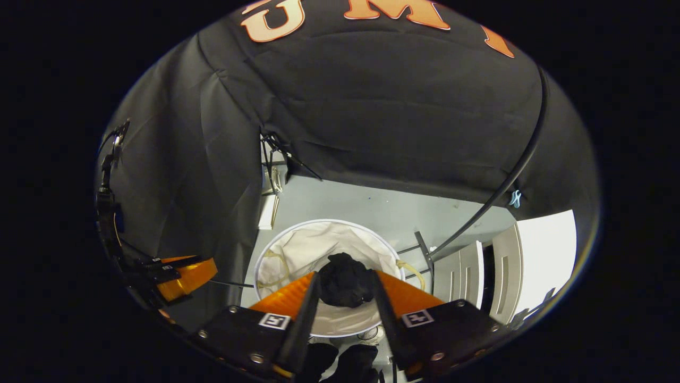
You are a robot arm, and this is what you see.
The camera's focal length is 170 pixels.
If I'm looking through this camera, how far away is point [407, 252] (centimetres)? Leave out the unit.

84.4

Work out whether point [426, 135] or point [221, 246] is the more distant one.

point [221, 246]

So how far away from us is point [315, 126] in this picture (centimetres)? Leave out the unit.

75.7

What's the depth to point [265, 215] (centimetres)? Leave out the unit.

104.2

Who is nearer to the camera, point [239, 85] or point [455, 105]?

point [455, 105]

